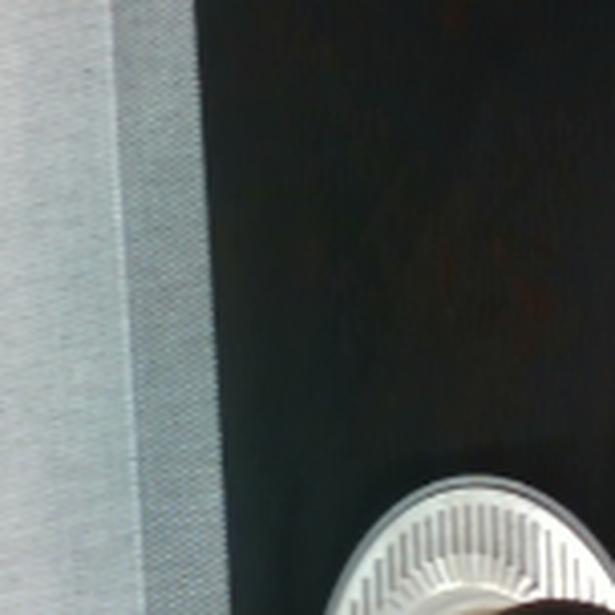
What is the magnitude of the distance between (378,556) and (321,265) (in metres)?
0.097

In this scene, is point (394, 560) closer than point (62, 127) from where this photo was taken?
Yes

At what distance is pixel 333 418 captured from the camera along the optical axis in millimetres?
471

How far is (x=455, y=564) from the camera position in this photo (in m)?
0.434

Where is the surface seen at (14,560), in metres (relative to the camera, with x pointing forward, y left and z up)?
(0.477, 0.143, -0.082)

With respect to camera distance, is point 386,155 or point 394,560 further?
point 386,155

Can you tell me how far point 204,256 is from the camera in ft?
1.572

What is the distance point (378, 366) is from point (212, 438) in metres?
0.083

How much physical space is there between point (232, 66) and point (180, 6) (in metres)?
0.033

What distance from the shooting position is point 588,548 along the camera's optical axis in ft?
1.432

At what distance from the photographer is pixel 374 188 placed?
477 mm

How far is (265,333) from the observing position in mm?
475

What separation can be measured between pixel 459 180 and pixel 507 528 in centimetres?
11.2

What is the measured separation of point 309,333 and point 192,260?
0.203 ft

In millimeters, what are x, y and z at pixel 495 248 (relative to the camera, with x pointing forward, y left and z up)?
(473, -88, 18)

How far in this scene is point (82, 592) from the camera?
474 millimetres

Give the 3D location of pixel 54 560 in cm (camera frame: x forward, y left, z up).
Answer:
(47.6, 12.3, -8.2)

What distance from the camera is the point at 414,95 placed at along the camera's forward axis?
478mm

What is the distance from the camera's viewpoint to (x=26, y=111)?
0.488 metres

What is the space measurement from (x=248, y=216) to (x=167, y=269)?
4.3 centimetres
